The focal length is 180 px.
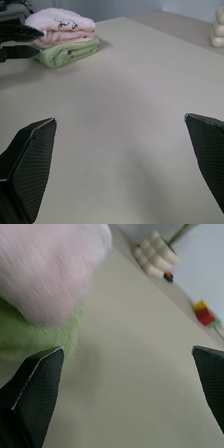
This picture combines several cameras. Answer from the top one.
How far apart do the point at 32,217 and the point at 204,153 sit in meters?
0.08

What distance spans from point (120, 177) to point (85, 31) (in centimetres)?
36.6

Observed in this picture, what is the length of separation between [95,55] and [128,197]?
1.220 feet

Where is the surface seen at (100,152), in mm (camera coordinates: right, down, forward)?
(-15, 53, 238)

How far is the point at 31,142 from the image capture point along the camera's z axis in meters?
0.07

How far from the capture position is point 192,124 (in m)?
0.10

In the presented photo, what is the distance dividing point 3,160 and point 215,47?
1.800 ft

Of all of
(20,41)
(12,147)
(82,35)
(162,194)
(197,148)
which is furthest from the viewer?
(82,35)

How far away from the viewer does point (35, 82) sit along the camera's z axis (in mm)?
388

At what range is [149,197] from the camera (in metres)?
0.19

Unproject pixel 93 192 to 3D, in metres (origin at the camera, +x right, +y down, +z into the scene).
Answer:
(-0.020, 0.088, 0.199)

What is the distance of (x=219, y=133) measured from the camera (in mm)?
74

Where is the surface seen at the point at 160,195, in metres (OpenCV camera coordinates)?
(0.049, 0.085, 0.188)

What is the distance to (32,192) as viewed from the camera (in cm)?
6.5

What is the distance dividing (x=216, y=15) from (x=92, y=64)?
1.124 feet

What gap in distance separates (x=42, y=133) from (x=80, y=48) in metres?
0.41

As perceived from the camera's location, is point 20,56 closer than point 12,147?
No

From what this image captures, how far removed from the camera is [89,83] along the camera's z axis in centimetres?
37.3

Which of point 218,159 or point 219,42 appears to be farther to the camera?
point 219,42

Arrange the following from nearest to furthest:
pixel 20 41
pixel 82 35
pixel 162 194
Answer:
pixel 162 194 < pixel 20 41 < pixel 82 35

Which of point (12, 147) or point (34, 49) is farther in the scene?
point (34, 49)

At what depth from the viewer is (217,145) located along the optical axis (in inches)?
2.95

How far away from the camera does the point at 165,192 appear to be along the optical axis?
190 mm
